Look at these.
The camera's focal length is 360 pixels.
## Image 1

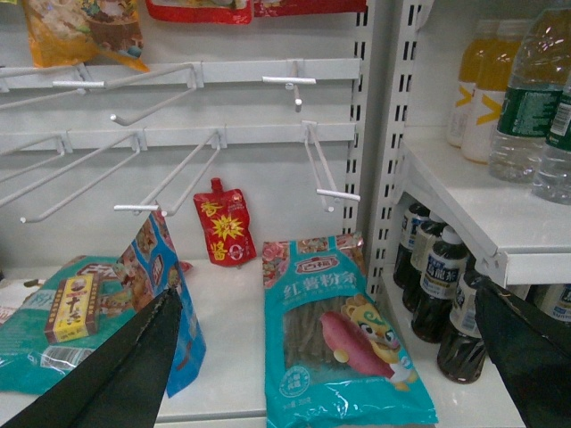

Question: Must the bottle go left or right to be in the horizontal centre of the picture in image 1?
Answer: left

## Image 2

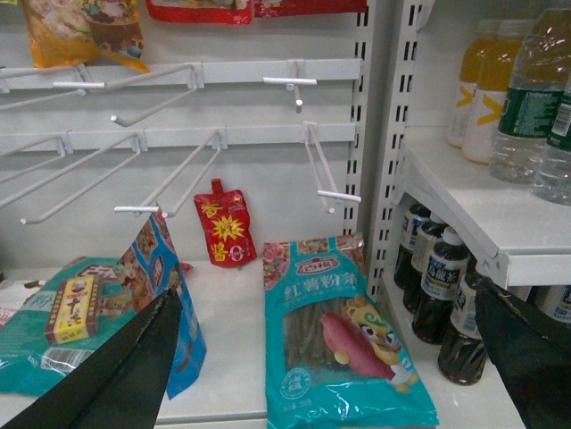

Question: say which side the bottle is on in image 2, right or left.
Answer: right

